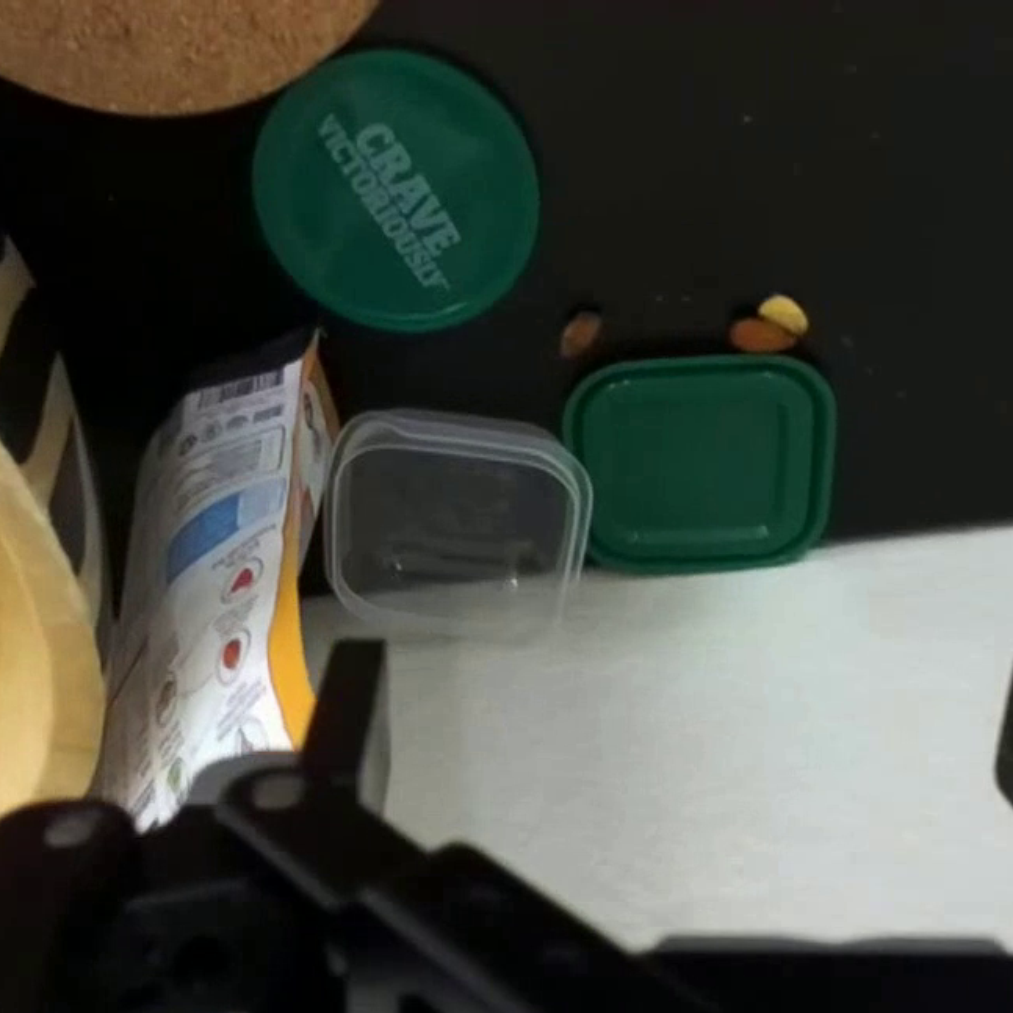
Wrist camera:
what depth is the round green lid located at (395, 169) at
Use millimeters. about 350 millimeters
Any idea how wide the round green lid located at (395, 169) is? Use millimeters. about 88 millimeters
